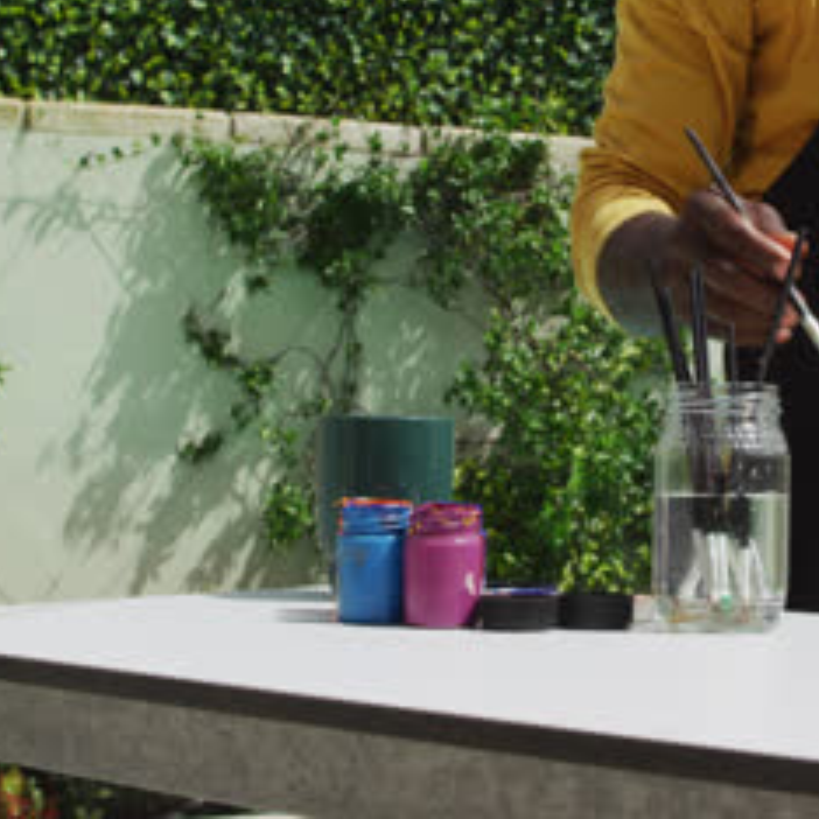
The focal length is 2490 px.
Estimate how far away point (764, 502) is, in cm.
169.7
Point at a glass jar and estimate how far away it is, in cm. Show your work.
Position in the image: (722, 512)
Edge pixels: (715, 631), (726, 386)
Size in pixels = √((726 - 715)² + (631 - 386)²) = 245 px
Actual size ≈ 16.6 cm
Depth = focal length × actual size / size in pixels = 2490 × 16.6 / 245 = 168.7 cm
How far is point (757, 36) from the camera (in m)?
2.07
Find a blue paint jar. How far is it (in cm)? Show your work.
Position in the image: (372, 558)
Edge pixels: (365, 621), (376, 498)
Size in pixels = √((376 - 365)² + (621 - 498)²) = 123 px
Actual size ≈ 8.7 cm
Depth = focal length × actual size / size in pixels = 2490 × 8.7 / 123 = 176.1 cm
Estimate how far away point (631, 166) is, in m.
2.08
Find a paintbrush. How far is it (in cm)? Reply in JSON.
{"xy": [792, 292], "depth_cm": 171.1}
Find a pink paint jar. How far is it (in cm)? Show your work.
Position in the image: (442, 565)
Edge pixels: (435, 624), (453, 502)
Size in pixels = √((453 - 435)² + (624 - 502)²) = 123 px
Actual size ≈ 8.6 cm
Depth = focal length × actual size / size in pixels = 2490 × 8.6 / 123 = 174.1 cm
